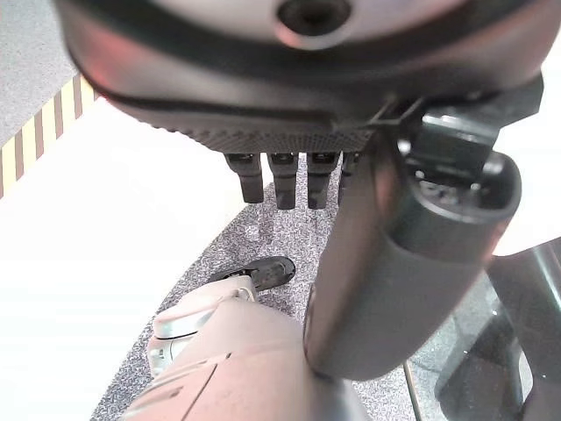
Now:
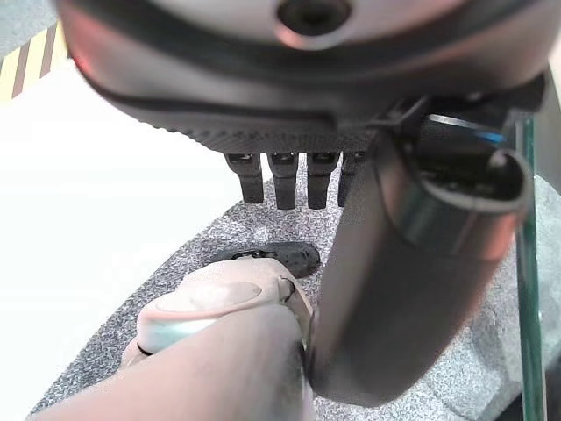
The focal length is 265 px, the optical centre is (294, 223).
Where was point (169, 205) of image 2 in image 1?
[165, 248]
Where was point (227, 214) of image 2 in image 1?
[212, 246]
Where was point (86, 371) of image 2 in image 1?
[122, 390]
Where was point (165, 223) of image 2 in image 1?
[164, 262]
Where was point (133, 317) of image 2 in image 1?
[152, 341]
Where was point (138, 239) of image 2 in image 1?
[145, 279]
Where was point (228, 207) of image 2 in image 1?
[211, 240]
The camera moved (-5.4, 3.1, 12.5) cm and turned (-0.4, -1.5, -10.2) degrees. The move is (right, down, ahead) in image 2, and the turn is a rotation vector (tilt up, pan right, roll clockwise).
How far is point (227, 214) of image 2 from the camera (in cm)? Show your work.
In image 1: (212, 246)
Lens distortion: small
Without the rotation = (212, 246) rotated by (0.4, 1.5, 10.2) degrees = (217, 230)
Parallax in y = 230 - 214 = 16 px
Pixels from centre = 230 - 223 = 7 px
Depth = (focal length · move down - pixels from centre · move ahead) / parallax = (265 · 3.1 - 7 · 12.5) / 16 = (821.5 - 87.5) / 16 = 734 / 16 = 45.9 cm
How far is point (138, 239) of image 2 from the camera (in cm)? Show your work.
In image 1: (145, 279)
Lens distortion: small
Without the rotation = (145, 279) rotated by (0.4, 1.5, 10.2) degrees = (147, 250)
Parallax in y = 250 - 239 = 11 px
Pixels from centre = 250 - 223 = 27 px
Depth = (focal length · move down - pixels from centre · move ahead) / parallax = (265 · 3.1 - 27 · 12.5) / 11 = (821.5 - 337.5) / 11 = 484 / 11 = 44.0 cm
